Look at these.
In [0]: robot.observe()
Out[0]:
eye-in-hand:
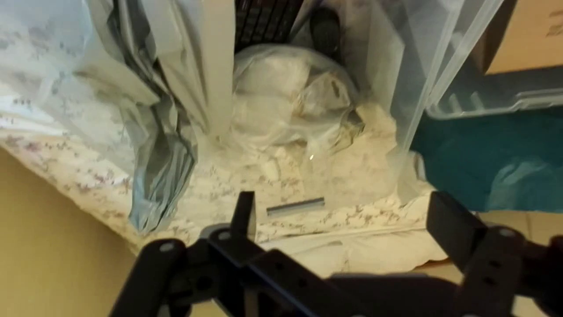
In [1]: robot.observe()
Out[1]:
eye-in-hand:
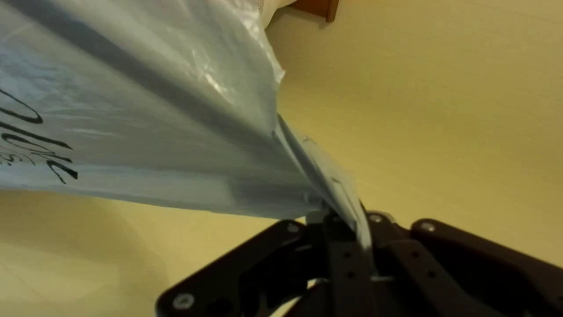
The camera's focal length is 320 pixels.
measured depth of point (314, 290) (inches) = 4
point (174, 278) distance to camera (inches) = 21
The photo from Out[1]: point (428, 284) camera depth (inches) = 3
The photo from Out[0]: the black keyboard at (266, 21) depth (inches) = 16
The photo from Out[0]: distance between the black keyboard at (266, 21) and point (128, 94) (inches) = 8
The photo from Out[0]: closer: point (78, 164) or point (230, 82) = point (230, 82)
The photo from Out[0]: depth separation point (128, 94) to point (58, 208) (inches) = 22
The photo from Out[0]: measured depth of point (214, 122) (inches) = 19
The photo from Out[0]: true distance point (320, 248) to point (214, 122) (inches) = 40
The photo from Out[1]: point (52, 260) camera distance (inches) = 21
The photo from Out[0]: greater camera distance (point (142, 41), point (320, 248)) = point (320, 248)
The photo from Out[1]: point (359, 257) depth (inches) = 4
